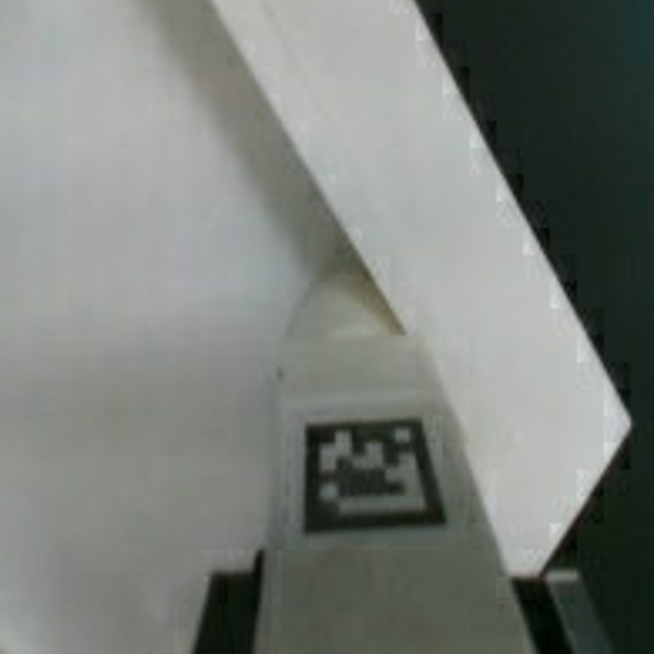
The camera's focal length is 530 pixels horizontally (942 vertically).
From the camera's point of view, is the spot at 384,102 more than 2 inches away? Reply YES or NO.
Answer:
YES
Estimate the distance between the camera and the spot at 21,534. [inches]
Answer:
roughly 5.9 inches
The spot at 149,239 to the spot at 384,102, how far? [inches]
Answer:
roughly 2.6 inches
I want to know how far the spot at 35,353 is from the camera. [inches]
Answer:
roughly 5.5 inches
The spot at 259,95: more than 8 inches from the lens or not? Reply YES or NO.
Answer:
NO
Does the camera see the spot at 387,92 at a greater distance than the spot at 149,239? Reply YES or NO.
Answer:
NO
